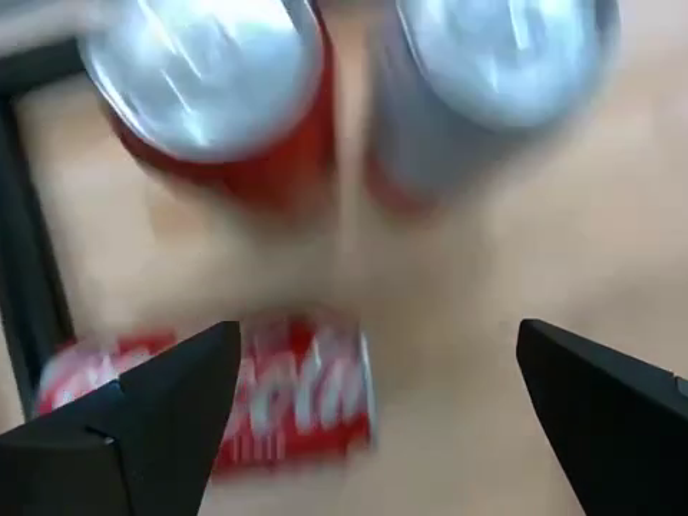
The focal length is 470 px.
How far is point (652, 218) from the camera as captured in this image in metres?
0.22

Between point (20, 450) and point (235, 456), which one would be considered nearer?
point (20, 450)

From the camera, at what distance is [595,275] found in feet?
0.73

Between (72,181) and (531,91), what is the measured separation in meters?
0.21

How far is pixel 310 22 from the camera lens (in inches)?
4.12

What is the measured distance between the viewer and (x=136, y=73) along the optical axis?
0.10 metres

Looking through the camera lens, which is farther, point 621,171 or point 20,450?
point 621,171

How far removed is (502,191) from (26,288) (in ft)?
0.75

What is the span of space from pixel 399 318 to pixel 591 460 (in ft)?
0.46

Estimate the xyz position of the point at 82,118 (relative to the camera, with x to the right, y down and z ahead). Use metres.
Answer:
(-0.130, -0.069, 0.228)

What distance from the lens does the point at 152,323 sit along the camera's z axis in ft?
0.72

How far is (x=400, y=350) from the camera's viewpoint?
21.8 centimetres

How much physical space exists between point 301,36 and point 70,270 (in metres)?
0.18

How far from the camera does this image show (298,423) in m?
0.16

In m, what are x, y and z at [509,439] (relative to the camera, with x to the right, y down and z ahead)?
(0.077, 0.084, 0.214)

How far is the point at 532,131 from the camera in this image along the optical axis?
0.11 metres

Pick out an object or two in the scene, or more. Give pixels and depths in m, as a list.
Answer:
- red can (303, 394): 0.164 m

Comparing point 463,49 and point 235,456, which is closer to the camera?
point 463,49
